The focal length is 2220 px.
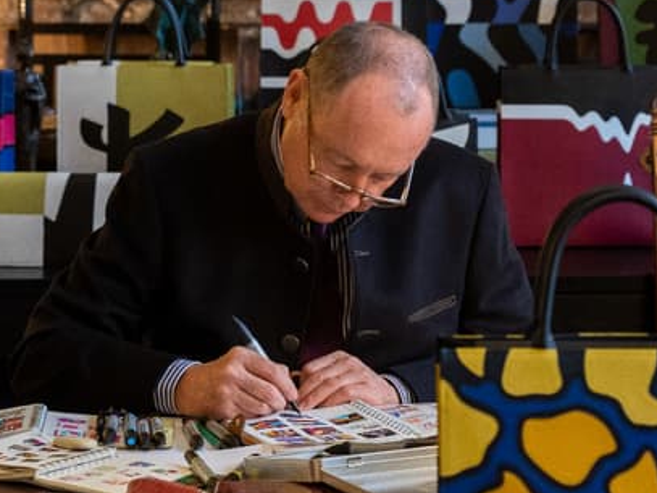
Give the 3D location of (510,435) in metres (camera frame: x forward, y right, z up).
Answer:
(1.38, 0.11, -0.12)

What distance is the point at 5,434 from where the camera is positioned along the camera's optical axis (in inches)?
90.0

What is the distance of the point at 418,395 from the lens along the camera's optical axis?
2888 millimetres

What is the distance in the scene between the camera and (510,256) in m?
3.16

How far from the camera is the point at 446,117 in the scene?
4088 mm

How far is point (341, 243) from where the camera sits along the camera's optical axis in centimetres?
302

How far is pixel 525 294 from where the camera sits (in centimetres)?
315

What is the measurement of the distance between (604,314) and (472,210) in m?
0.97

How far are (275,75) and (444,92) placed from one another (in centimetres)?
43

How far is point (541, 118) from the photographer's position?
13.9 feet

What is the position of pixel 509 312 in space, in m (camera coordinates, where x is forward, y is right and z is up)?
(3.13, 0.25, -0.09)

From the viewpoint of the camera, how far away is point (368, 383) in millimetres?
2670

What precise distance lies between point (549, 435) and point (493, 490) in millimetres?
49

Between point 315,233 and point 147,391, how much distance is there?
0.38 metres

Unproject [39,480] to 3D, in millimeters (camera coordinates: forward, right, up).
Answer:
(2067, -269, -218)

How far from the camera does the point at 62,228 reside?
13.3 ft
